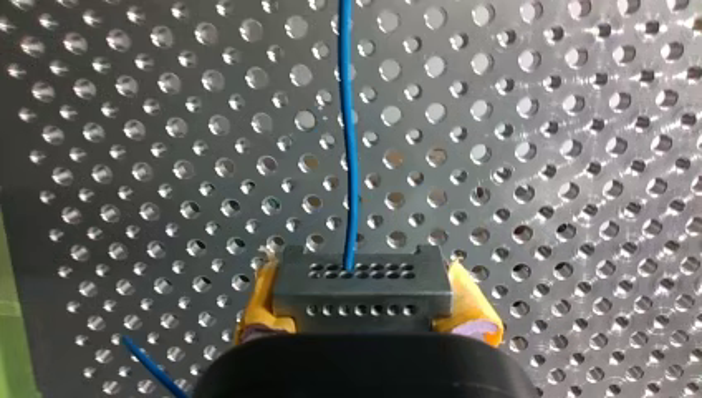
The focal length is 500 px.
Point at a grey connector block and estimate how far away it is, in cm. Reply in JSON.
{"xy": [386, 297], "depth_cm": 11.4}
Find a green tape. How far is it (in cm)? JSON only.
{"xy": [19, 352], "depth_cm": 27.2}
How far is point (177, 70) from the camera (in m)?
0.225
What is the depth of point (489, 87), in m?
0.222
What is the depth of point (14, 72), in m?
0.228
